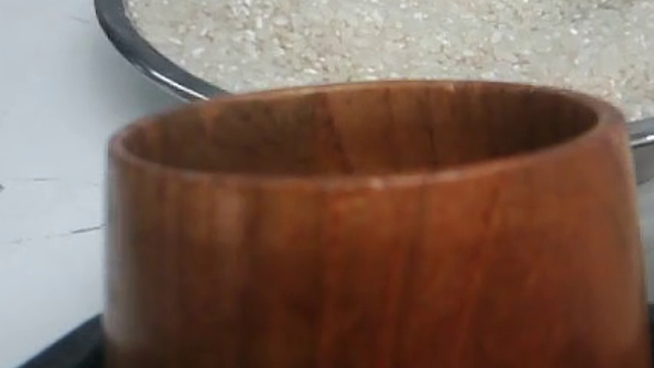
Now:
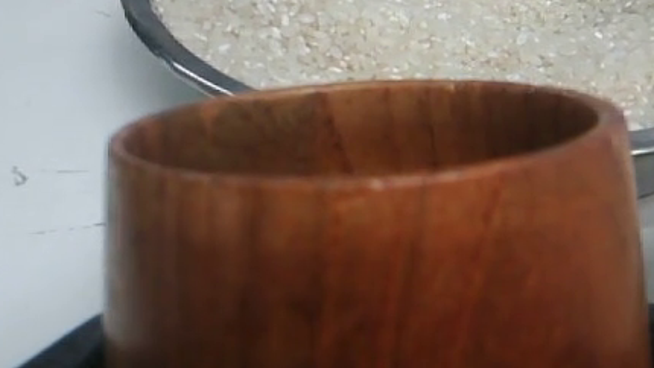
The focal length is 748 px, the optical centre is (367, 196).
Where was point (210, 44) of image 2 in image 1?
[184, 48]
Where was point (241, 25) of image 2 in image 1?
[215, 28]
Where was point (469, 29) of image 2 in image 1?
[445, 28]
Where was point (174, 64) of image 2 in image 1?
[148, 69]
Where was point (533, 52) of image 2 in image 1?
[508, 50]
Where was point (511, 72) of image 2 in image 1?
[486, 70]
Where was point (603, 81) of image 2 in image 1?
[577, 77]
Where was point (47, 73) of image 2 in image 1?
[23, 81]
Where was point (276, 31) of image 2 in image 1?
[250, 33]
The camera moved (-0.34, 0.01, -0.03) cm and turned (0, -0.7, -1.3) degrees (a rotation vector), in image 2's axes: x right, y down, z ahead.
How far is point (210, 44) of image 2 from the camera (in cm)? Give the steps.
Match in image 1: (184, 48)
Lens distortion: small
Corrected for the turn = (184, 48) rotated by (0, 0.7, 1.3) degrees = (197, 44)
Shift in x = 197 − 210 = -13 px
Pixels from centre = 197 − 367 = -170 px
Depth = (focal length × move right − pixels from centre × move ahead) / shift = (748 × (-0.34) − (-170) × (-0.03)) / (-13) = (-254.32 − 5.1) / (-13) = -259.42 / (-13) = 20.0 cm
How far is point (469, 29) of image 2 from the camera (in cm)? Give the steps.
Match in image 1: (445, 28)
Lens distortion: small
Corrected for the turn = (445, 28) rotated by (0, 0.7, 1.3) degrees = (458, 30)
Shift in x = 458 − 469 = -11 px
Pixels from centre = 458 − 367 = 91 px
Depth = (focal length × move right − pixels from centre × move ahead) / shift = (748 × (-0.34) − 91 × (-0.03)) / (-11) = (-254.32 − (-2.73)) / (-11) = -251.59 / (-11) = 22.9 cm
